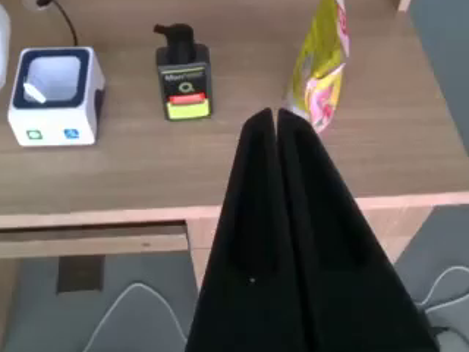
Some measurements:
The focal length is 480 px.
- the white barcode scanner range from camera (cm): 58.2
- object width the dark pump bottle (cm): 6.1
